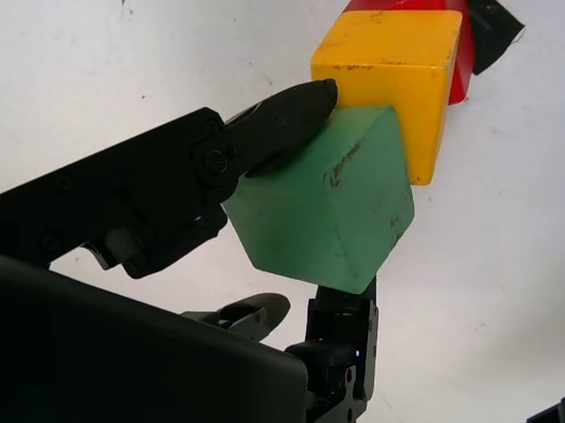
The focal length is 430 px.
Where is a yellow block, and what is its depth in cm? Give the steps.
Position in the image: (389, 57)
Opposite edges: (313, 75), (447, 99)
Size in pixels = √((447 - 313)² + (99 - 75)²) = 136 px
Actual size ≈ 4.6 cm
Distance = focal length × actual size / size in pixels = 430 × 4.6 / 136 = 14.5 cm
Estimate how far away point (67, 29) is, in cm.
29.6
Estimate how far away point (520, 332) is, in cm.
35.4
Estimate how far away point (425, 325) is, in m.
0.397
